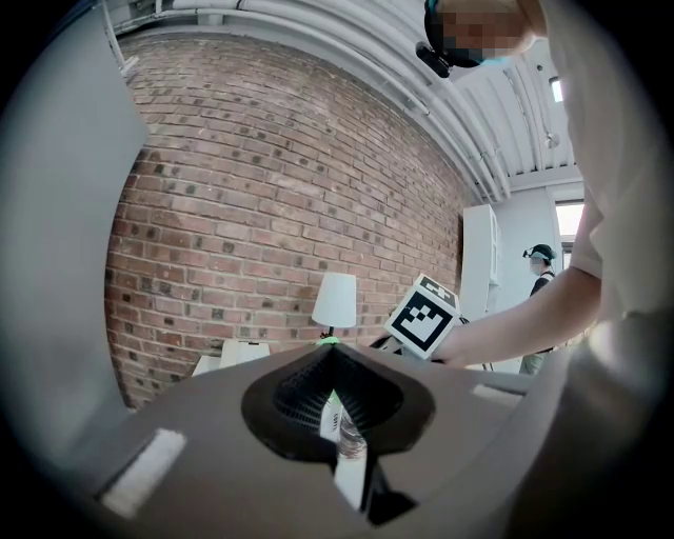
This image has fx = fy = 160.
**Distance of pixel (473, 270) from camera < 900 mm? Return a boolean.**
false

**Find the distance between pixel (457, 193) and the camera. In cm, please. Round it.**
137 cm

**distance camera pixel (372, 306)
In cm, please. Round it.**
79 cm

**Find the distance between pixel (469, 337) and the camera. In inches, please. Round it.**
6 in

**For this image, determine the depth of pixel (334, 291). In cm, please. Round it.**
51 cm

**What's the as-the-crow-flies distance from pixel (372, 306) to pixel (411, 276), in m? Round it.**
0.36 m

